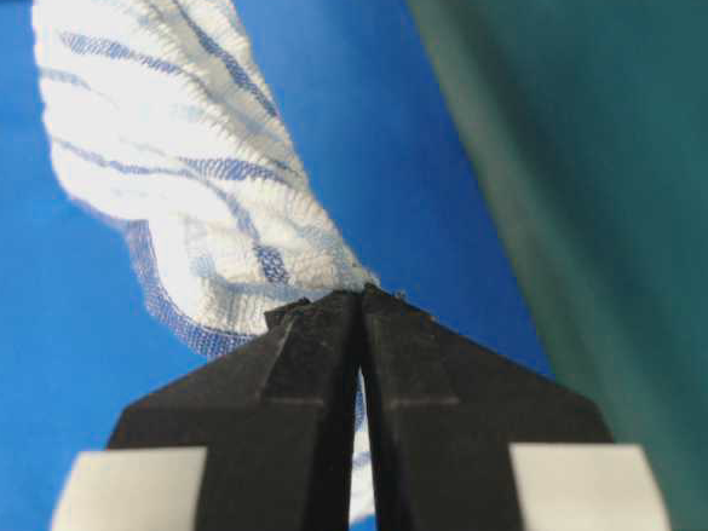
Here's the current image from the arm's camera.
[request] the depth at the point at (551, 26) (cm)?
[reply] Approximately 50.1 centimetres.
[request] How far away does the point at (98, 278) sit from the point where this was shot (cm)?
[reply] About 51.2 centimetres.
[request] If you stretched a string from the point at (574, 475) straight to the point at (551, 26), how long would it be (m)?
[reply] Straight line: 0.470 metres.
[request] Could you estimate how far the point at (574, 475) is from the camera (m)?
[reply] About 0.077 metres from the camera.
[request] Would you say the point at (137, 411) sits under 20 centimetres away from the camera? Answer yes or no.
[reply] yes
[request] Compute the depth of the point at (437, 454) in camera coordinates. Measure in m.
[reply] Close to 0.079 metres.
